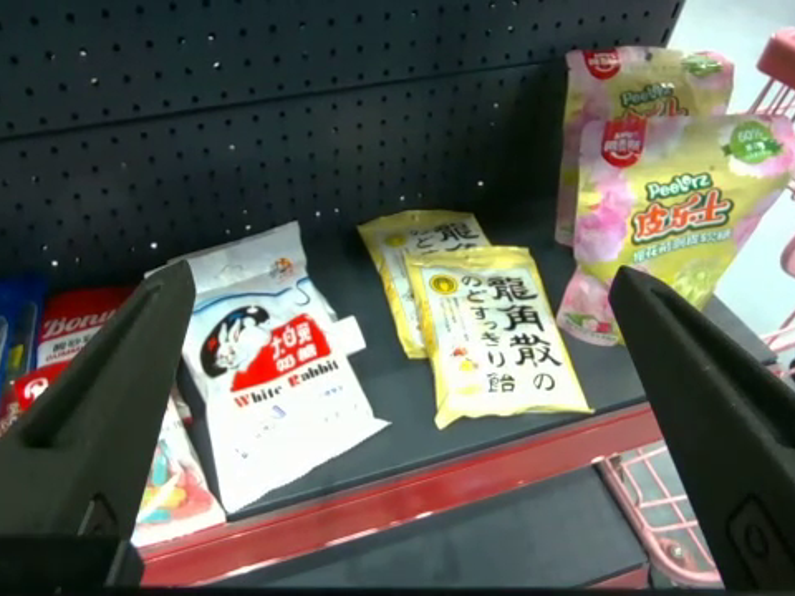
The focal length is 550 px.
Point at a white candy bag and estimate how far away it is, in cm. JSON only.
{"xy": [290, 414], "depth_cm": 41.9}
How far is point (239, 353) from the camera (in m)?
0.44
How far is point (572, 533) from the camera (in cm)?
77.3
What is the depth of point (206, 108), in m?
0.47
